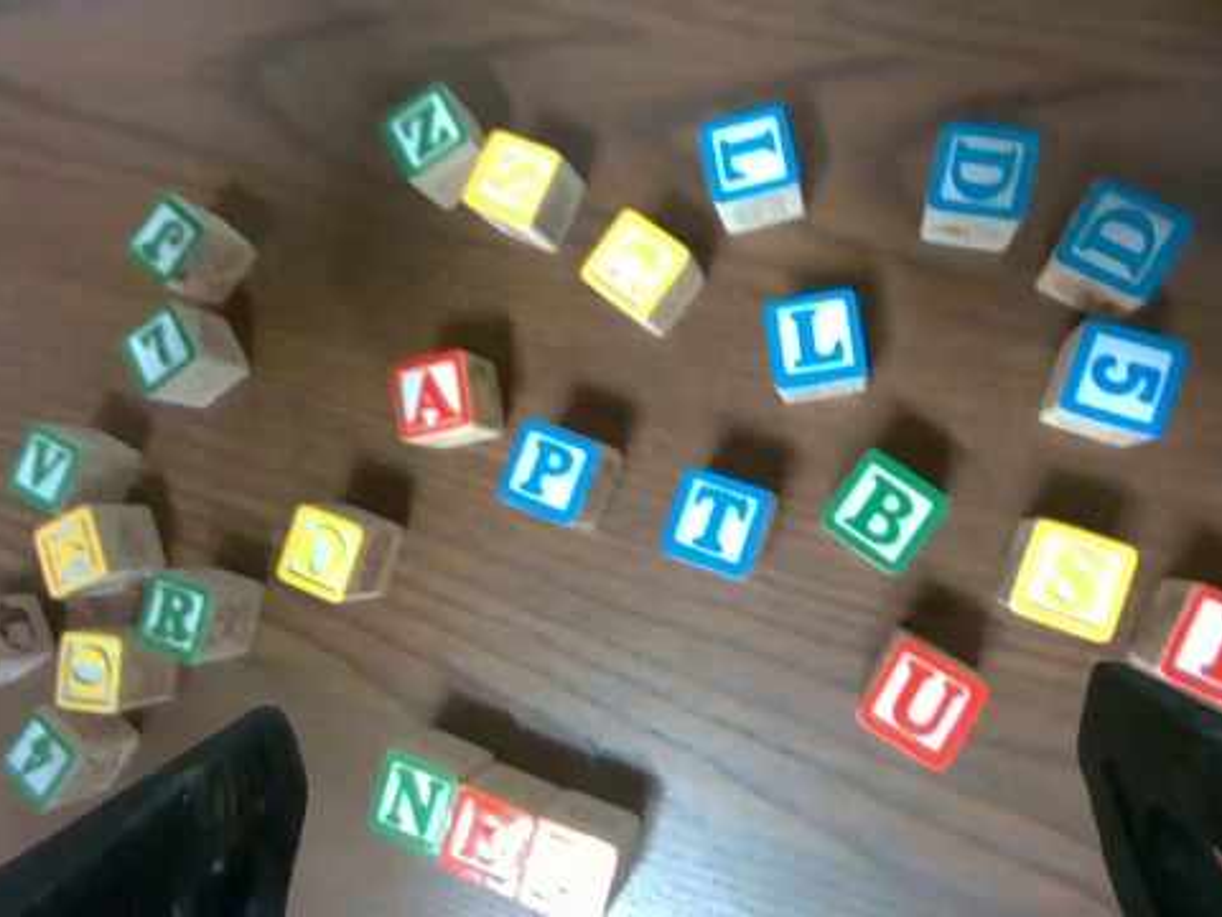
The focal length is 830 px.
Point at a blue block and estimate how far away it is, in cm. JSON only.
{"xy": [719, 508], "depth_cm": 27.4}
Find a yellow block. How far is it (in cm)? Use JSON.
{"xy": [1075, 571], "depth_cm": 24.8}
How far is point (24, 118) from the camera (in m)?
0.40
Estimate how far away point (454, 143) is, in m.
0.31
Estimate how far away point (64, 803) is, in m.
0.34
